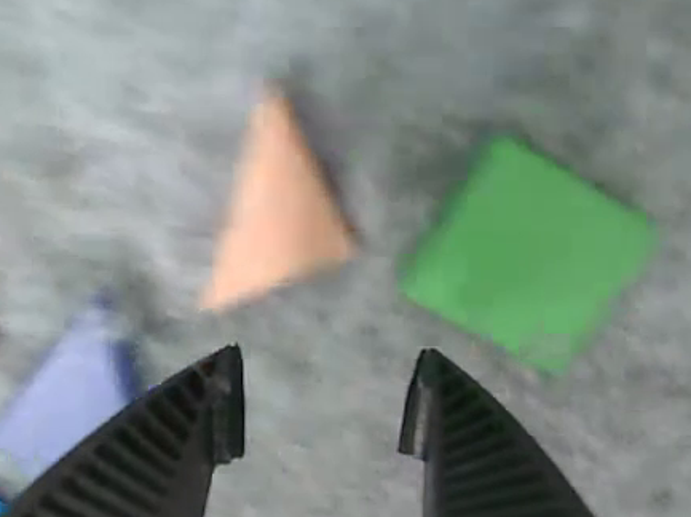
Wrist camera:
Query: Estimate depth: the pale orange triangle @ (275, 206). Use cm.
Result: Around 13.6 centimetres.
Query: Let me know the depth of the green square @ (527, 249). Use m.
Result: Approximately 0.133 metres.
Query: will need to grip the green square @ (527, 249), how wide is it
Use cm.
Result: It measures about 3.6 centimetres.
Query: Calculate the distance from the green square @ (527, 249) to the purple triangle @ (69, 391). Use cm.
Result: Around 9.9 centimetres.
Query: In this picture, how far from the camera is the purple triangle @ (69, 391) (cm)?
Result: Approximately 15.6 centimetres.
